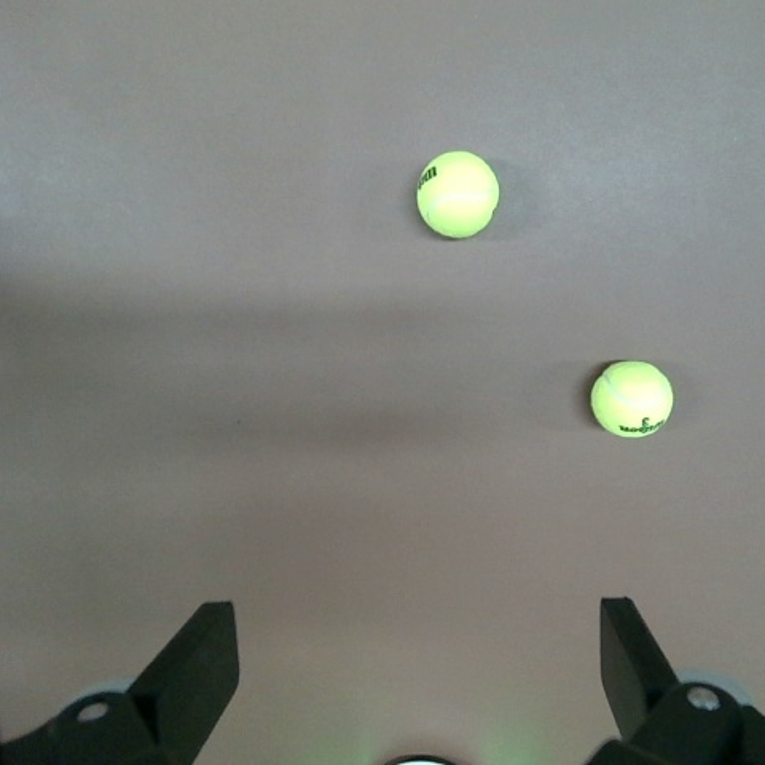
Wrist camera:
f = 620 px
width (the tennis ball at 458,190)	67 mm.
